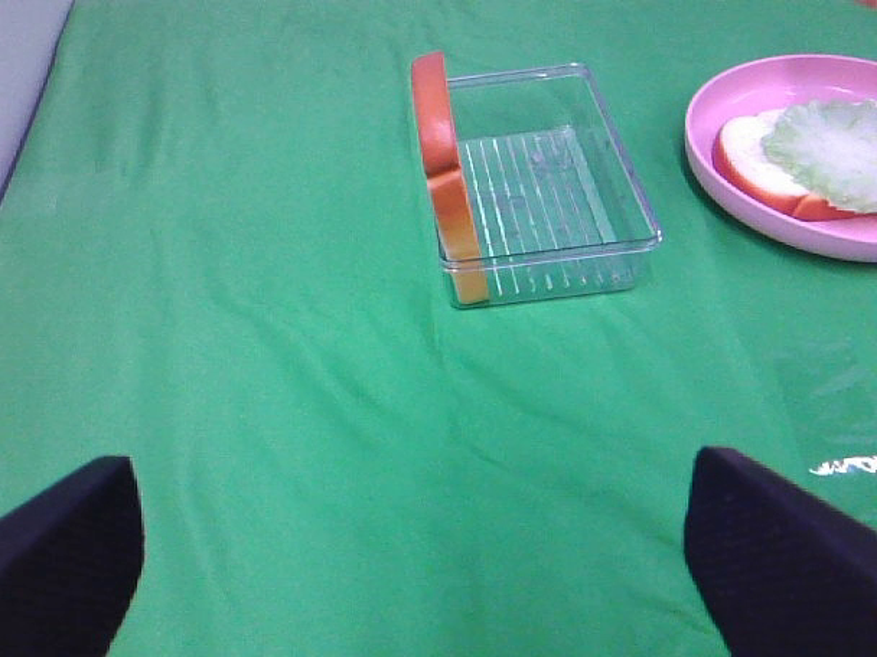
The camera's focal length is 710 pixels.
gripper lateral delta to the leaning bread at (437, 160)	17 mm to the right
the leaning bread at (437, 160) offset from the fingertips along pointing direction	281 mm
